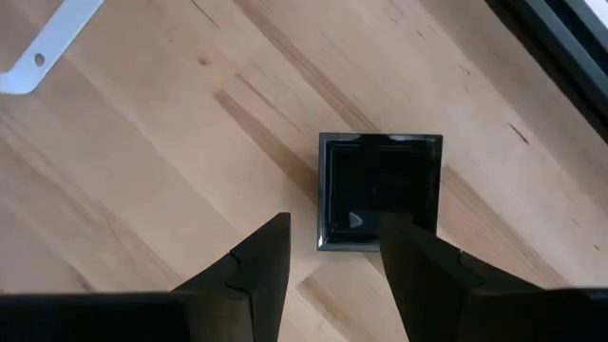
<question>How far into the scene is the surface at 541,108, counting from the camera in inches?</question>
<answer>6.6 inches.</answer>
<question>What's the z-distance of the surface at 317,83 from the camera in inches?</question>
<answer>6.6 inches.</answer>
<question>What's the z-distance of the surface at 360,118 from the camera in inches?</question>
<answer>6.7 inches.</answer>
<question>Is it more than 16 inches from the camera to the surface at 493,65?</question>
<answer>Nope.</answer>
<question>Any idea how far the surface at 493,65 is from the surface at 360,118 in inches?</question>
<answer>3.0 inches.</answer>
<question>I'd like the distance from the camera to the surface at 543,133. Give it in inches.</question>
<answer>6.6 inches.</answer>
<question>Where along the depth axis is the surface at 300,310, counting from the camera in inches?</question>
<answer>7.3 inches.</answer>
